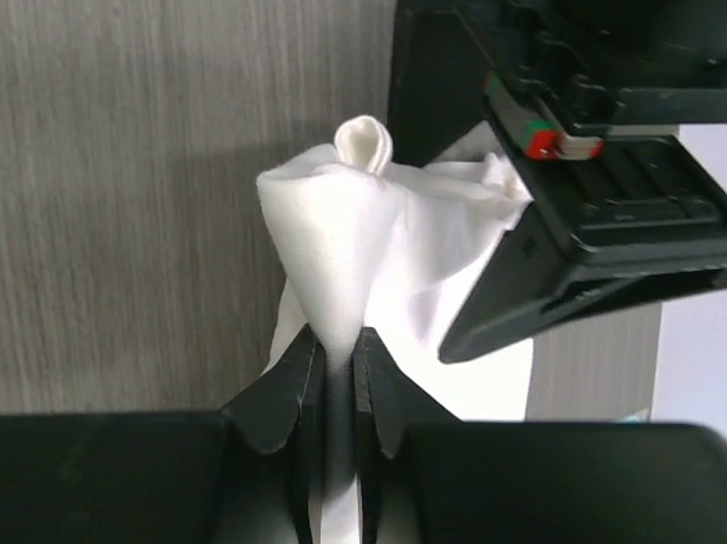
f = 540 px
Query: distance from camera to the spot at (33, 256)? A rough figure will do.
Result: Its depth is about 16 centimetres.
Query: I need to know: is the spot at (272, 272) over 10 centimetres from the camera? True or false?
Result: True
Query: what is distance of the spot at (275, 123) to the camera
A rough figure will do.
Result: Roughly 21 centimetres.
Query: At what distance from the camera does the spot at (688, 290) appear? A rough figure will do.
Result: The spot at (688, 290) sits about 16 centimetres away.
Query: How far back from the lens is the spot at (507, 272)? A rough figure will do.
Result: The depth is 14 centimetres.
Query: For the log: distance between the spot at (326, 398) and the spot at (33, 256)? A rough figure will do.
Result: About 10 centimetres apart.
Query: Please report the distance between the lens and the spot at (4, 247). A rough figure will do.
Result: 15 centimetres, roughly.
